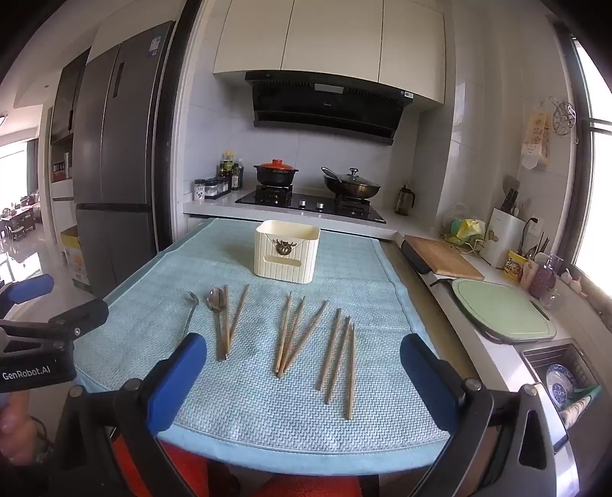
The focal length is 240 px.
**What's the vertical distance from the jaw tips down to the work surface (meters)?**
The tool tip's height over the work surface is 0.234 metres.

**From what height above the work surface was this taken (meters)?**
The camera is 0.324 metres above the work surface.

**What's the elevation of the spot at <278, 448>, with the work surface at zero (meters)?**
Measured up from the work surface, the spot at <278, 448> is at 0.000 metres.

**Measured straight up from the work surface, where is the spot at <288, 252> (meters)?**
Measured up from the work surface, the spot at <288, 252> is at 0.085 metres.

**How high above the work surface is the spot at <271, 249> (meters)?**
The spot at <271, 249> is 0.084 metres above the work surface.

